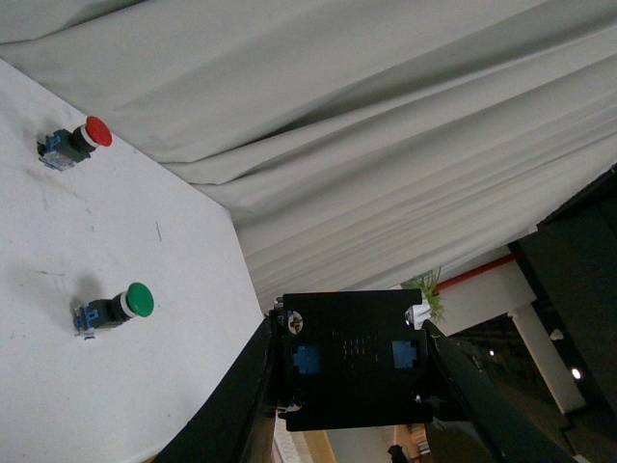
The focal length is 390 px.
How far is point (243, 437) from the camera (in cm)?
6.1
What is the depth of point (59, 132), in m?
0.442
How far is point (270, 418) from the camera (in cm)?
7.7
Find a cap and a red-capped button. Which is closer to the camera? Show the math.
Cap: pixel (140, 299), depth ≈ 40.0 cm
Red-capped button: pixel (97, 129), depth ≈ 44.8 cm
Compare the depths: 40.0 < 44.8
Closer to the camera: cap
